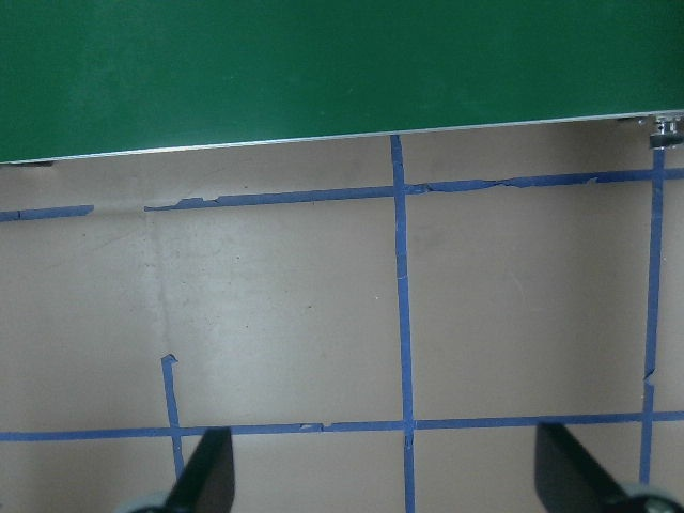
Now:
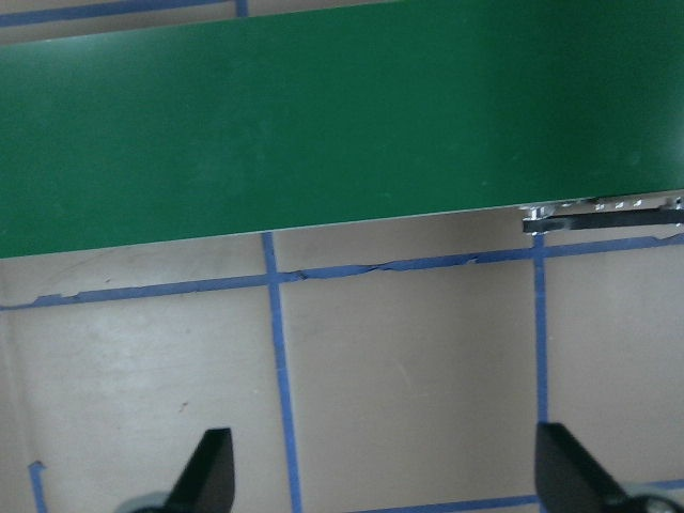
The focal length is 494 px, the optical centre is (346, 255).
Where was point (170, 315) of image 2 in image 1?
[302, 221]
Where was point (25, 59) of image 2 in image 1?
out of view
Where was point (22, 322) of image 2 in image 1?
[166, 222]
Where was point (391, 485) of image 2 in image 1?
[498, 396]
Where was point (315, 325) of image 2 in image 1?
[437, 236]
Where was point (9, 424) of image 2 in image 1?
[146, 318]
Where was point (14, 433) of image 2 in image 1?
[150, 327]
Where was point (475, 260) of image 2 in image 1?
[595, 179]
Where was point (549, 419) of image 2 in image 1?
[656, 339]
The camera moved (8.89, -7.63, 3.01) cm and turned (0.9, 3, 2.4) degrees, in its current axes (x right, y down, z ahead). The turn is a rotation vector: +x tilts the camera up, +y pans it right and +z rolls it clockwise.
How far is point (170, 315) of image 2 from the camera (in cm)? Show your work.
In image 1: (302, 221)
Lens distortion: small
Corrected for the turn = (302, 221) rotated by (-0.9, -3, -2.4) degrees = (275, 231)
Parallax in x = 275 - 170 = 105 px
Pixels from centre = 275 - 346 = -71 px
Depth = (focal length * move right - pixels from centre * move ahead) / parallax = (494 * 8.89 - (-71) * 3.01) / 105 = (4391.66 - (-213.71)) / 105 = 4605.37 / 105 = 43.9 cm
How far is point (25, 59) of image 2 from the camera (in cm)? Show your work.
In image 1: out of view, so can't triangulate
Depth ≈ 33.8 cm
